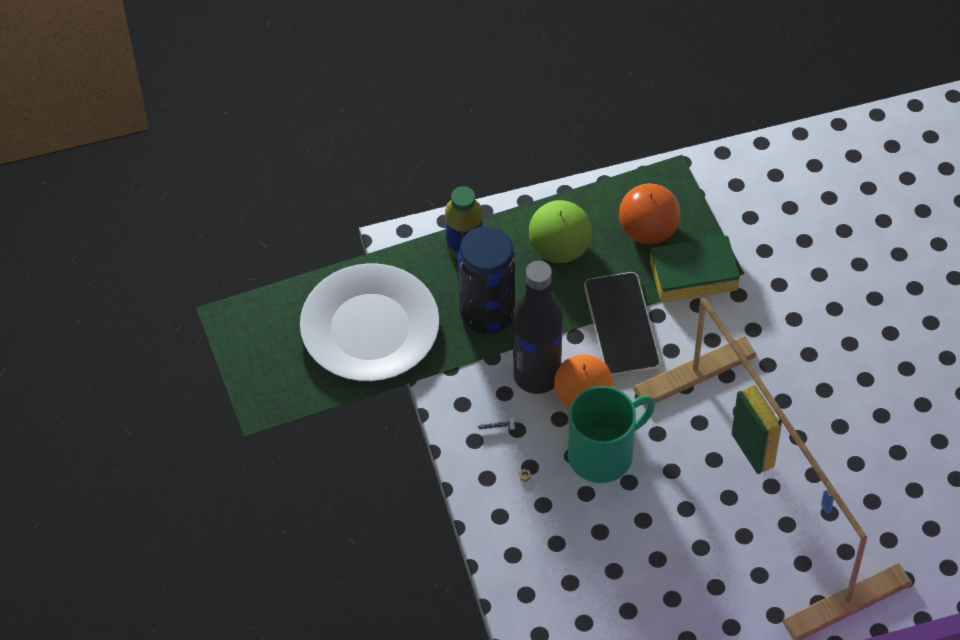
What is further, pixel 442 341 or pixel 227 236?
pixel 227 236

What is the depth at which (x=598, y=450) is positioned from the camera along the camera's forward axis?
115.56 inches

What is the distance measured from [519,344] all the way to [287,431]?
3.522ft

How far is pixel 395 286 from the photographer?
3146 mm

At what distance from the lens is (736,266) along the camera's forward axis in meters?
3.131

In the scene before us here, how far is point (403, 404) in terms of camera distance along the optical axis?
401.7 centimetres

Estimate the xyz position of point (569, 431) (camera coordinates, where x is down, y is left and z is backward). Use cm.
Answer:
(13.4, -10.8, -296.1)

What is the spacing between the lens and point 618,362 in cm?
308.4

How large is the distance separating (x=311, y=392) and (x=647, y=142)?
1.381 meters

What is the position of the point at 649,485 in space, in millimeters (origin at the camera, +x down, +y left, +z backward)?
(202, -207, -3000)

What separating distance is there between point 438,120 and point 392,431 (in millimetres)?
634

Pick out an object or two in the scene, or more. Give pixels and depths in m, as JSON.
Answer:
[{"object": "mug", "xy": [604, 432], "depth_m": 3.036}]

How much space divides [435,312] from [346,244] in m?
1.092

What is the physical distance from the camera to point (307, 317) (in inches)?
122.72

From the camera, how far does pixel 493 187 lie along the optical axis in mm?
4249

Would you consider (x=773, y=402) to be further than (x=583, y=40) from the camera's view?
No

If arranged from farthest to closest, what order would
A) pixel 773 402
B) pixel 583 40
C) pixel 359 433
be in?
pixel 583 40
pixel 359 433
pixel 773 402

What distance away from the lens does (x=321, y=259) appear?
4173 millimetres
